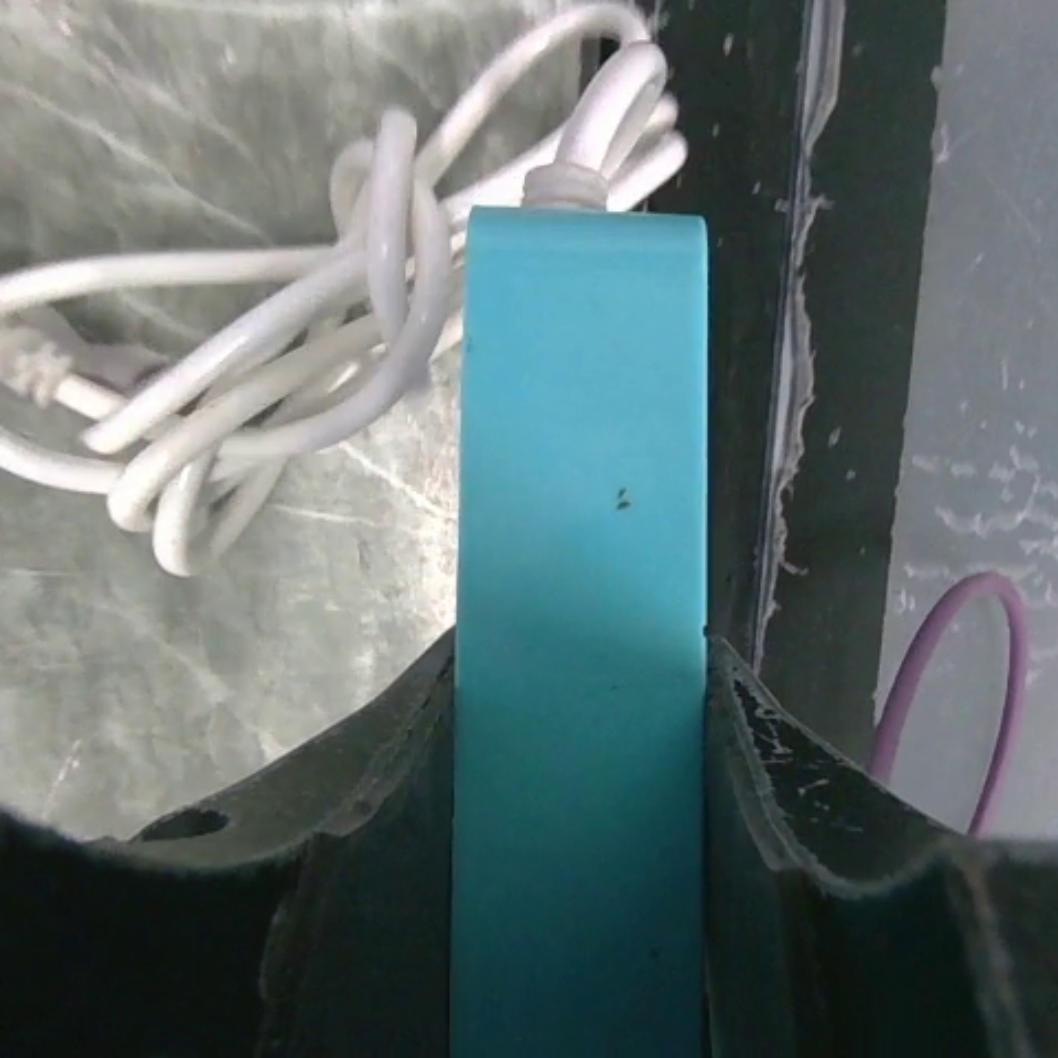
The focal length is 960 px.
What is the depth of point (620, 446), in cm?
11.8
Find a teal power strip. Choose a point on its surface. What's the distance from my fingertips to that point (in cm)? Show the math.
Where the fingertips would meet: at (595, 647), depth: about 14.9 cm
Teal power strip: at (580, 583), depth: about 11.6 cm
Forward = object depth - fingertip depth = 11.6 - 14.9 = -3.3 cm
Right of the fingertips: about 0.0 cm
Down from the fingertips: about -1.2 cm
Distance = sqrt(forward^2 + right^2 + down^2) = sqrt((-3.3)^2 + 0.0^2 + (-1.2)^2) = 3.5 cm
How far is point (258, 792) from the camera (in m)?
0.08
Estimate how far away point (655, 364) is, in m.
0.12
